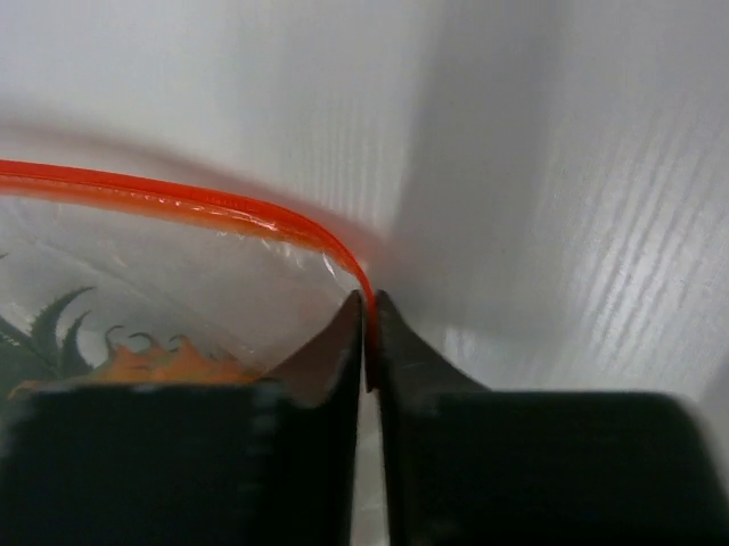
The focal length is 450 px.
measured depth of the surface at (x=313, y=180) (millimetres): 147
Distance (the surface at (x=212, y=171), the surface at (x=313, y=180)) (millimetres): 39
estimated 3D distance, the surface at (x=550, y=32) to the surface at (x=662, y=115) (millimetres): 35
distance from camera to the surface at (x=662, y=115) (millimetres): 110
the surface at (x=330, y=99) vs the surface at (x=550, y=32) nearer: surface at (x=550, y=32)
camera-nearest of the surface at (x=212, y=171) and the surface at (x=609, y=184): surface at (x=609, y=184)
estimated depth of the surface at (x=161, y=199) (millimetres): 168
